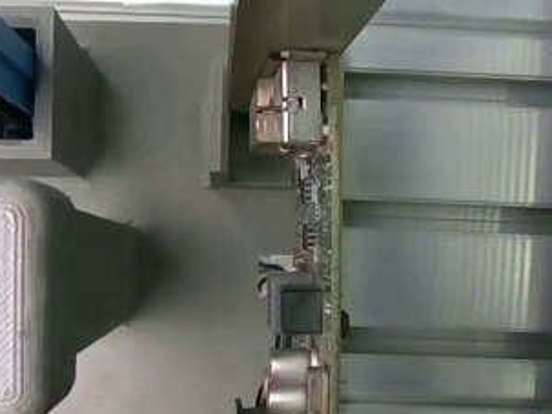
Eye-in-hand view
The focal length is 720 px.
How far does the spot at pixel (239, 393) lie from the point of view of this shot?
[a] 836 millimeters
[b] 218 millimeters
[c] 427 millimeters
[b] 218 millimeters
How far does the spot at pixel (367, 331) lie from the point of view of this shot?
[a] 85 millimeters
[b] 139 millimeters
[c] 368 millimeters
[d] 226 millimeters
[d] 226 millimeters
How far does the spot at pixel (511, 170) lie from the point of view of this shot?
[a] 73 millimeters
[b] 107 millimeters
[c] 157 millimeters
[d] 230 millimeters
[d] 230 millimeters
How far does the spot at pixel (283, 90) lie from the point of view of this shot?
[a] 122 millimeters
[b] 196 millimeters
[a] 122 millimeters
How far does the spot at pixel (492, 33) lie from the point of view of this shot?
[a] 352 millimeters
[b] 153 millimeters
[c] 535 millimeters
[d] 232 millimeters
[d] 232 millimeters
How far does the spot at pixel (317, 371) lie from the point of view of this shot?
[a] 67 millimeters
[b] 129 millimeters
[b] 129 millimeters
